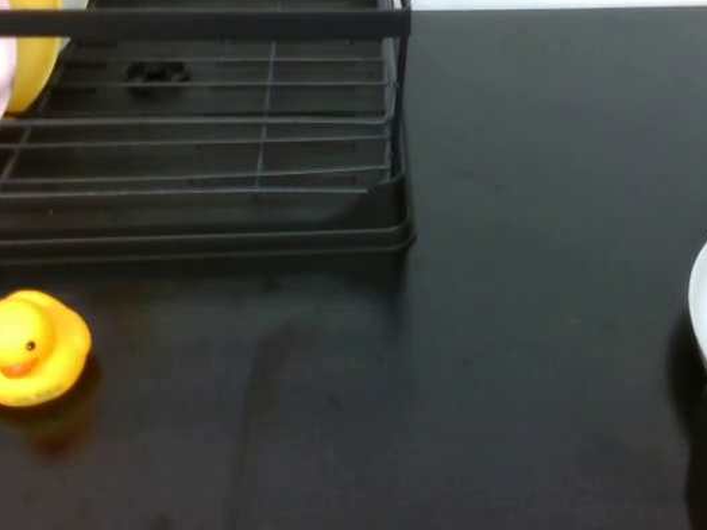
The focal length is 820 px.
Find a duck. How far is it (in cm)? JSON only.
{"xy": [45, 340], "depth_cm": 34.3}
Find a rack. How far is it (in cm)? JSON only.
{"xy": [216, 115], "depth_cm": 52.2}
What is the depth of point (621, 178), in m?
0.507
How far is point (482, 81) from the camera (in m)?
0.584
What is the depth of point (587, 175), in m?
0.507
